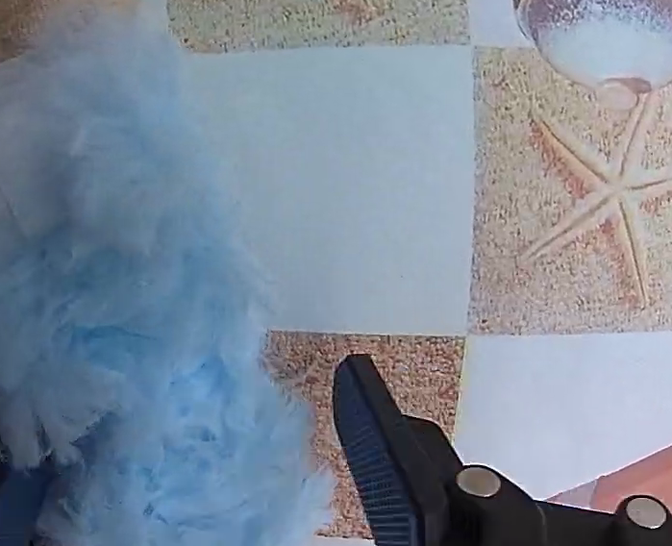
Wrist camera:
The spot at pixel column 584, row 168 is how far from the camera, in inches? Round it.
5
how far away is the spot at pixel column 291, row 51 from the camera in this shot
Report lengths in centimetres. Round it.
12
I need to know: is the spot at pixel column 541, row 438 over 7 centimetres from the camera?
Yep
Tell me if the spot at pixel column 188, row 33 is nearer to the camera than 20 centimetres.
Yep
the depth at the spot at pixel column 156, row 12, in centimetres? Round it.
12
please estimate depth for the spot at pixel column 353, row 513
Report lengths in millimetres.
155
